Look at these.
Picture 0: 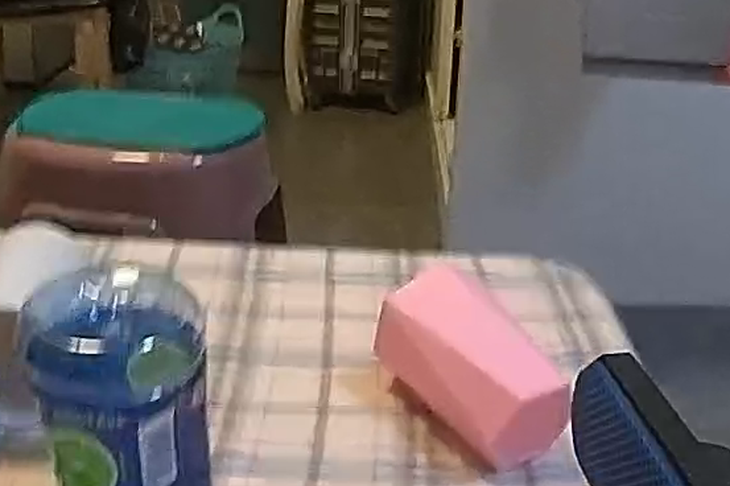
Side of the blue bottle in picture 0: left.
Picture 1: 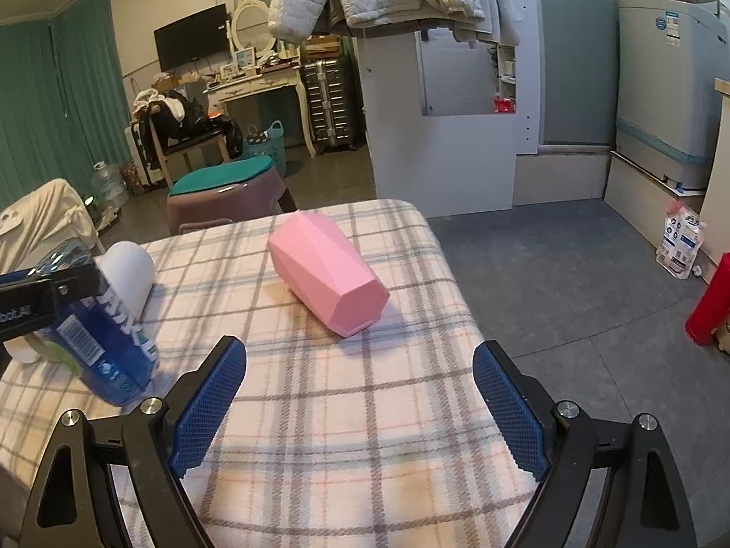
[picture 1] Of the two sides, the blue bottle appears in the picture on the left.
